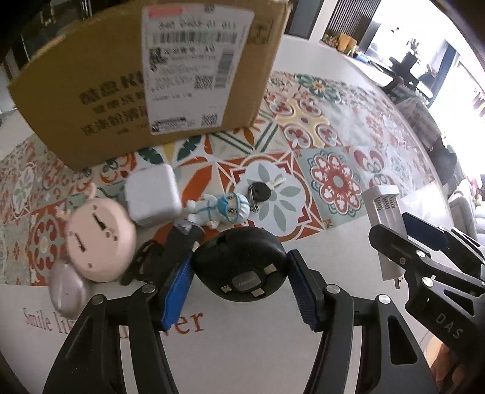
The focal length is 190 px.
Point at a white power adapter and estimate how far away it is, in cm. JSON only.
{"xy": [153, 197], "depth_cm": 13.6}
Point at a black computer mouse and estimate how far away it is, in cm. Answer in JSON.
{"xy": [239, 258], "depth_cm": 10.1}
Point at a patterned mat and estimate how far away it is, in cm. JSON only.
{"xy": [333, 182], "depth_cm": 20.1}
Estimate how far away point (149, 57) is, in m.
0.09
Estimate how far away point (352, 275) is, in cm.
16.4
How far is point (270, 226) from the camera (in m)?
0.17
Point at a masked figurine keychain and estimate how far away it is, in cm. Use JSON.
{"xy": [224, 208], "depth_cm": 14.5}
